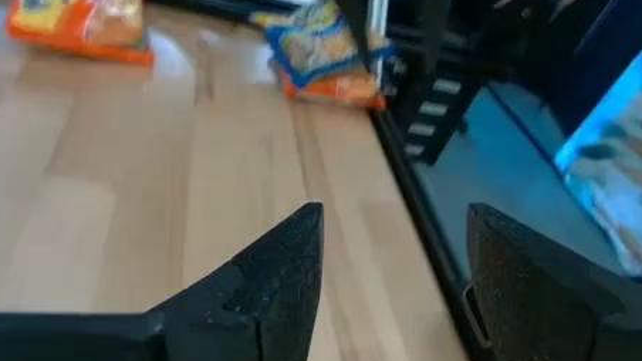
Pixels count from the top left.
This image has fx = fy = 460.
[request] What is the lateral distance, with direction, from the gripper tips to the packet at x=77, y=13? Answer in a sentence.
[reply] To be in line with the packet at x=77, y=13, the fingertips should slide 26.1 centimeters to the left.
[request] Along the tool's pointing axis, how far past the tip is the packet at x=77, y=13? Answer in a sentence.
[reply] Projected onto the approach axis, the distance from the fingertips to the packet at x=77, y=13 comes to 33.3 centimeters.
